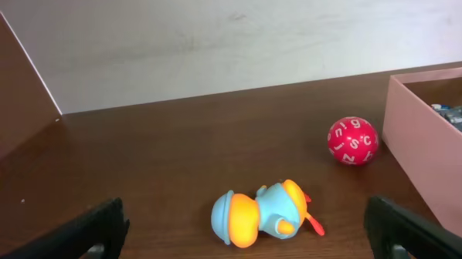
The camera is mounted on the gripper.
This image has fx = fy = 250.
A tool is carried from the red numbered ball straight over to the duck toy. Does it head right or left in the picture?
left

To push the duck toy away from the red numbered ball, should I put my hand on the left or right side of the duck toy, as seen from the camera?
right

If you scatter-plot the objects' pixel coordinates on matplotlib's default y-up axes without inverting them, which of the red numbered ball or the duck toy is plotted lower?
the red numbered ball

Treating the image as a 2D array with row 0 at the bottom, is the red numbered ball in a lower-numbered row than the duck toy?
no

